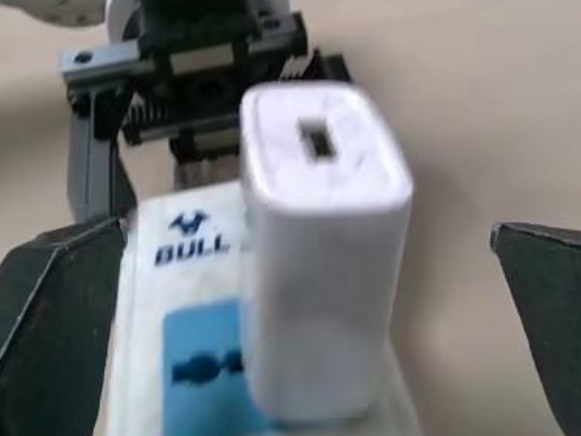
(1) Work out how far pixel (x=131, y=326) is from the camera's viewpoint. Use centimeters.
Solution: About 13.9 cm
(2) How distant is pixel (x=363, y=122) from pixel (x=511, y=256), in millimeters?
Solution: About 33 mm
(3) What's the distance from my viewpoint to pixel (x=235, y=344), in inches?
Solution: About 5.2 in
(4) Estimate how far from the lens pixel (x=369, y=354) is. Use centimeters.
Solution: About 10.5 cm
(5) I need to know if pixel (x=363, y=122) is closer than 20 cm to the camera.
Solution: Yes
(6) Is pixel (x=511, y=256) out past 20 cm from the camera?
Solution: No
